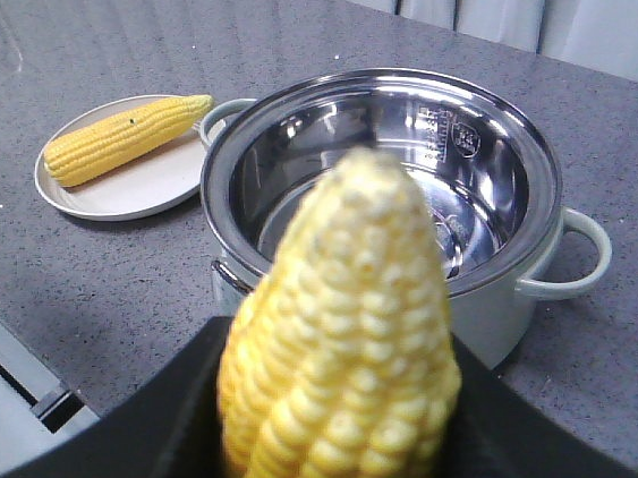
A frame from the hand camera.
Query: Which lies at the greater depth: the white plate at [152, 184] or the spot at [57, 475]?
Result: The white plate at [152, 184] sits farther back.
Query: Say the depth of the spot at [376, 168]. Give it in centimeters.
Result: It's 8.0 centimeters away.
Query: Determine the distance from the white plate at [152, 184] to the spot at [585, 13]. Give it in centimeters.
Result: Roughly 52.7 centimeters.
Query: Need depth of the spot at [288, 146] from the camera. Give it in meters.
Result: Approximately 0.451 meters.
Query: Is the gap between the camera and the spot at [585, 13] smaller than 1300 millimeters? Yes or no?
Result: Yes
